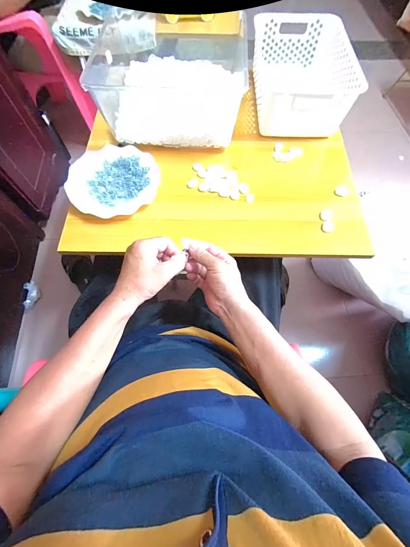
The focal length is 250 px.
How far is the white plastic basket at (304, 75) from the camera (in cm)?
59.9
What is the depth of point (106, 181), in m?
0.518
